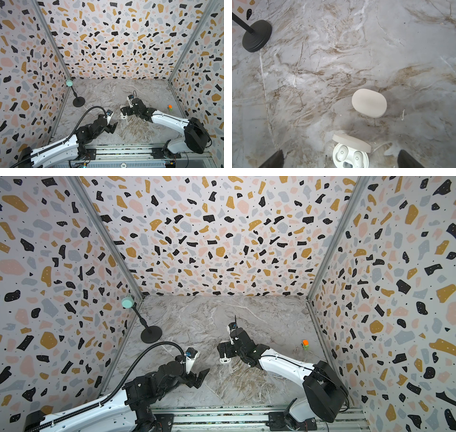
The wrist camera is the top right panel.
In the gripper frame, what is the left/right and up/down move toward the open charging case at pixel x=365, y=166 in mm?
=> right by 40, down by 89
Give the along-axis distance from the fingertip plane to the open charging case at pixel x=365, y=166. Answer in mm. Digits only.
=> 48
